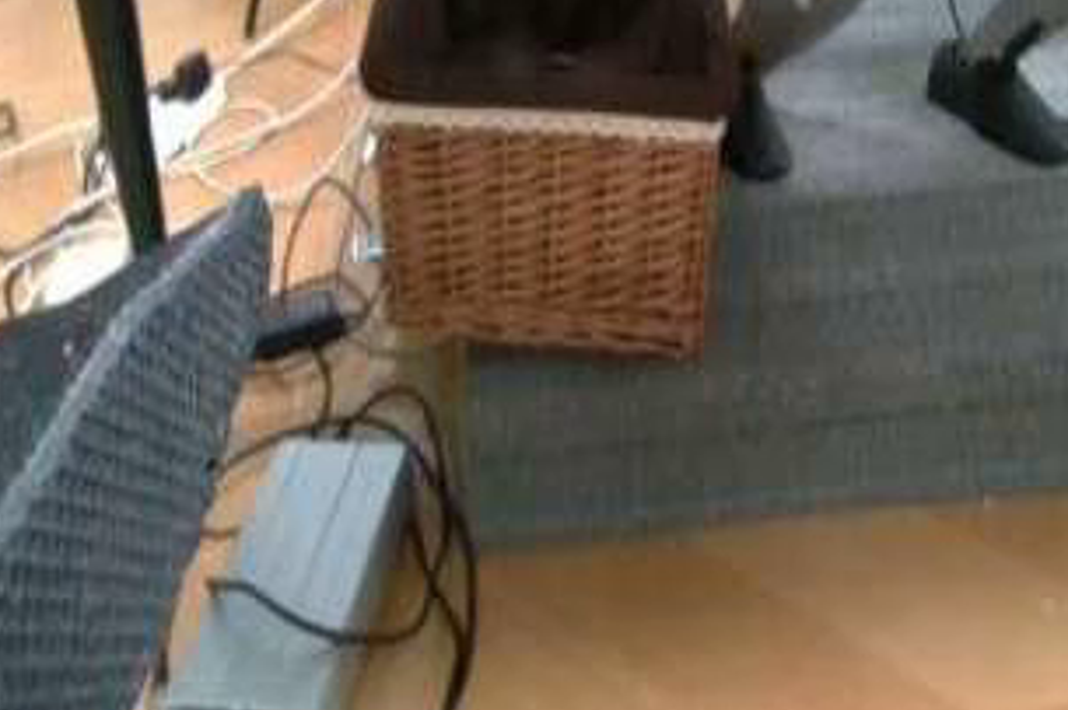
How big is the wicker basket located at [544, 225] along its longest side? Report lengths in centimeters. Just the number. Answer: 28.7
